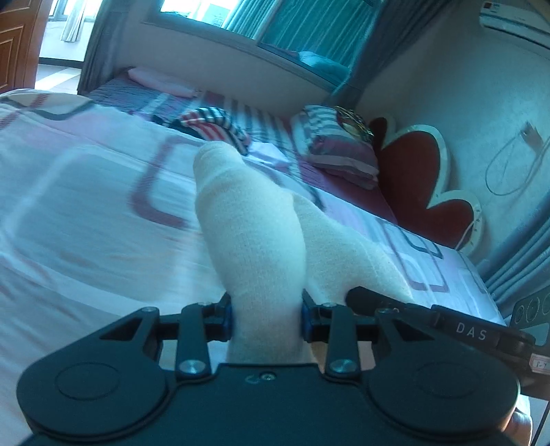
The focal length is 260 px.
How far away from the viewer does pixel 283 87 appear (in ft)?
5.75

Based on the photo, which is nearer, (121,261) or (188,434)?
(188,434)

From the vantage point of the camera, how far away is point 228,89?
1.70m

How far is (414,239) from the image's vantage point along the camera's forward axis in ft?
2.36

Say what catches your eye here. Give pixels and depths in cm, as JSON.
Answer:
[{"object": "red headboard", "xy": [413, 164], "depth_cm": 145.6}, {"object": "striped pillow", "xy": [337, 147], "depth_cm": 142.2}, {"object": "cream knitted sock", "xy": [248, 226], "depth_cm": 13.9}]

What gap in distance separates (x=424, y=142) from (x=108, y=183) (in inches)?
67.90

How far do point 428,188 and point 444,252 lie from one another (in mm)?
676

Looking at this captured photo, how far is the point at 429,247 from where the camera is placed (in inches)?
29.63

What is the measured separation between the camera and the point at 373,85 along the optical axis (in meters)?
1.73

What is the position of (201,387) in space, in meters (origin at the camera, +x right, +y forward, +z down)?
(-0.016, 0.052, 0.038)

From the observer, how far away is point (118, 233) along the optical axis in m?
0.27

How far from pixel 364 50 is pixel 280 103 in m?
0.82

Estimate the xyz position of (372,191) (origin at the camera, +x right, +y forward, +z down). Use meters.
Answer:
(0.695, 1.609, -0.277)

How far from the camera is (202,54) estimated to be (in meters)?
1.49

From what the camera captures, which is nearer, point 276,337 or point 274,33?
point 276,337

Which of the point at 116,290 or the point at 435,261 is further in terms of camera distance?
the point at 435,261

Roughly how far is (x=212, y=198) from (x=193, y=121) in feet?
2.81

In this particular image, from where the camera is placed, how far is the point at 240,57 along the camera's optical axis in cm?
155.4
